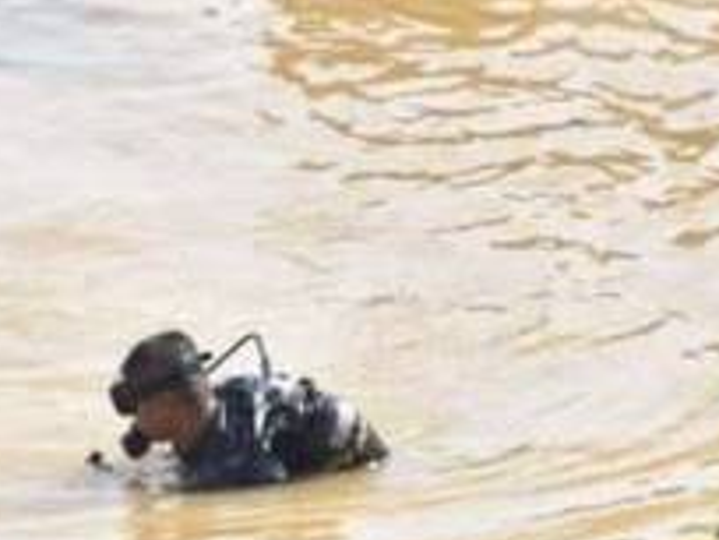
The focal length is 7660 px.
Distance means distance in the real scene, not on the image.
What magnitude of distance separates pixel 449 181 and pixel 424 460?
17.5ft

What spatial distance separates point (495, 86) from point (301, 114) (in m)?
0.82

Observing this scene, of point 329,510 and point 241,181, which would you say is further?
point 241,181

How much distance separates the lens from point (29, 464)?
17623 millimetres

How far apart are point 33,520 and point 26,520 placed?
0.02 meters

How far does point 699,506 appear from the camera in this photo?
16464mm

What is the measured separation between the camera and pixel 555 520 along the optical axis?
53.6ft

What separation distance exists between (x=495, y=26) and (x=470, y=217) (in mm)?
4939

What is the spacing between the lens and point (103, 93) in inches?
983

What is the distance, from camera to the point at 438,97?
24.9 m

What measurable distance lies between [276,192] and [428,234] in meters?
1.17

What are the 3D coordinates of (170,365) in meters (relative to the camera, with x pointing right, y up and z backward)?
(-0.41, -0.20, -16.49)

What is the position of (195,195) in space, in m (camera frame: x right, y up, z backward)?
(-0.48, 0.22, -22.62)

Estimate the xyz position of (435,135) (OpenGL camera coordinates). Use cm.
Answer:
(24, 42, -2383)

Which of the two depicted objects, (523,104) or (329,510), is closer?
(329,510)

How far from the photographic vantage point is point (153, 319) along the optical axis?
20.1m

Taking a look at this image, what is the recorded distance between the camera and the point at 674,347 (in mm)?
19219

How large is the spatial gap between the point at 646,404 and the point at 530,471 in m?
1.15

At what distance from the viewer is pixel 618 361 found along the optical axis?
18996mm

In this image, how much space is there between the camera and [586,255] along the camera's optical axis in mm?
21014

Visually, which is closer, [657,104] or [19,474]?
[19,474]
